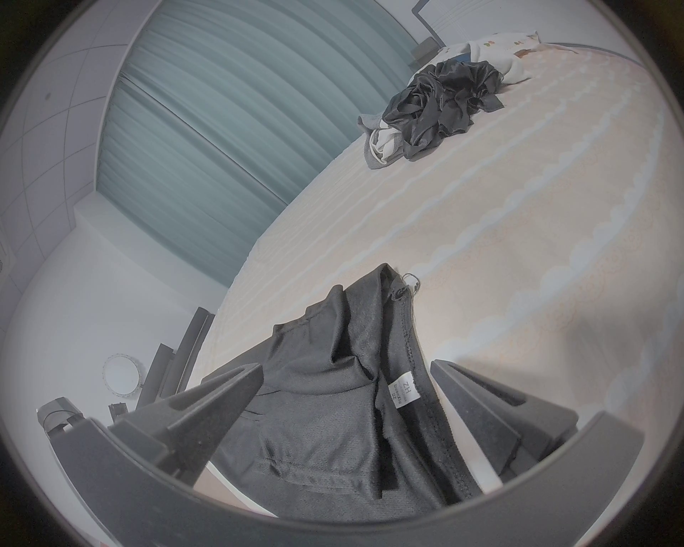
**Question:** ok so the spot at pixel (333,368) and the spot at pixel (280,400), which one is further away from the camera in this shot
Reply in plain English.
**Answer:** Of the spot at pixel (333,368) and the spot at pixel (280,400), the one with the larger depth is the spot at pixel (280,400).

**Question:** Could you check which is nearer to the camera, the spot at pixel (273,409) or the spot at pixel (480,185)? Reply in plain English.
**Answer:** Out of the spot at pixel (273,409) and the spot at pixel (480,185), closest to the camera is the spot at pixel (480,185).

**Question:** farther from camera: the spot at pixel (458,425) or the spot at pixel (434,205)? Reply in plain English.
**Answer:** Of the spot at pixel (458,425) and the spot at pixel (434,205), the more distant from the viewpoint is the spot at pixel (434,205).

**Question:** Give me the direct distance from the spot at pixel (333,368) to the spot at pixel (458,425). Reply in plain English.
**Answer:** A straight line from the spot at pixel (333,368) to the spot at pixel (458,425) would be 0.102m long.

